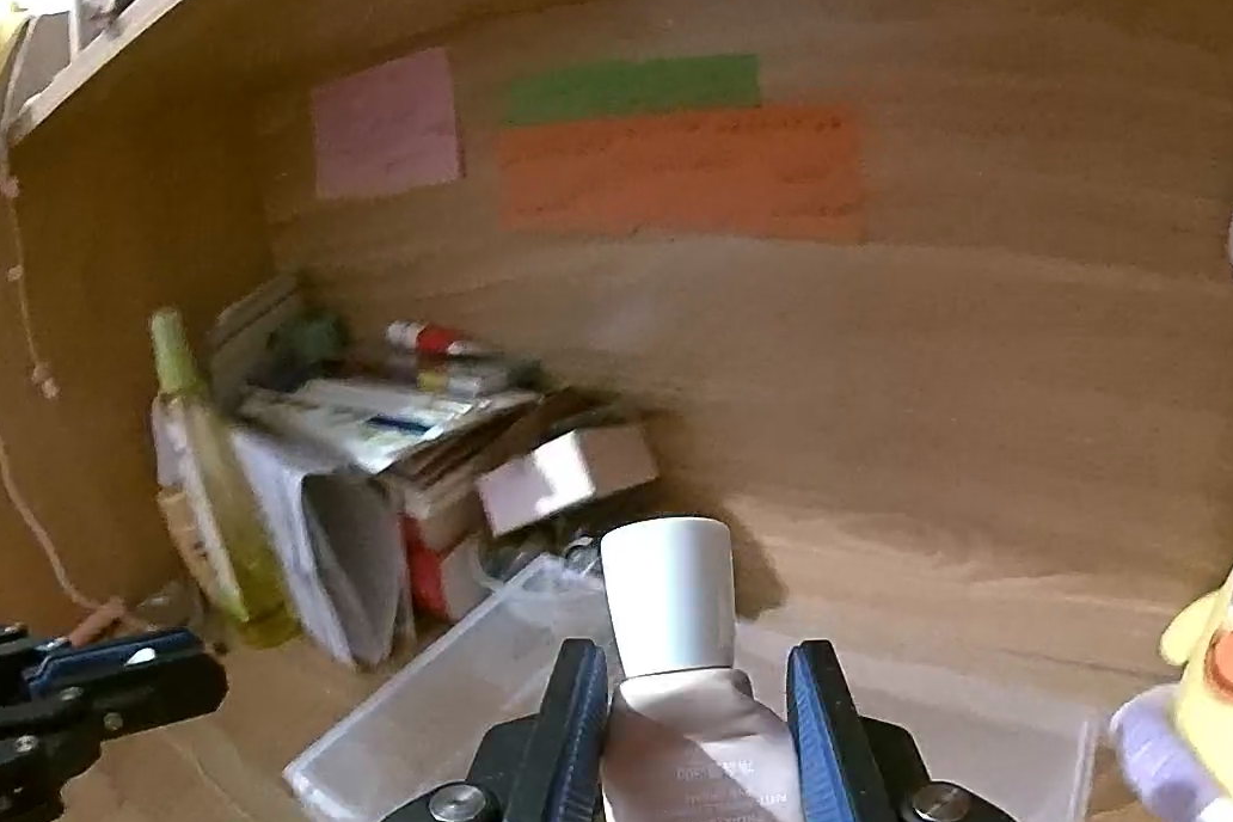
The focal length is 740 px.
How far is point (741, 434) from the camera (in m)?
0.39
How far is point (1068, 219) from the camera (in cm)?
26.8
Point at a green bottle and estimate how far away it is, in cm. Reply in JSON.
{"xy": [247, 576], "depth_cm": 39.3}
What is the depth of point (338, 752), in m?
0.24
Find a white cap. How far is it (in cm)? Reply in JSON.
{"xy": [666, 571], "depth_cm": 12.3}
